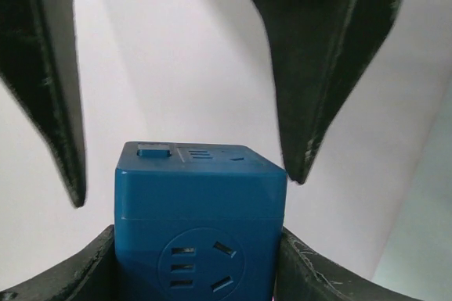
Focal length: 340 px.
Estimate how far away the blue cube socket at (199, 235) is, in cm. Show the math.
Actual size ≈ 5.6 cm
Edge pixels: (115, 233), (280, 237)
Size in the image = √((280 − 115)² + (237 − 233)²) = 165 px
Depth = focal length × actual size ÷ size in the image = 340 × 5.6 ÷ 165 = 11.5 cm
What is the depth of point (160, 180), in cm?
10.6
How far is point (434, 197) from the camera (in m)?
0.53
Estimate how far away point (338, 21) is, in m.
0.11
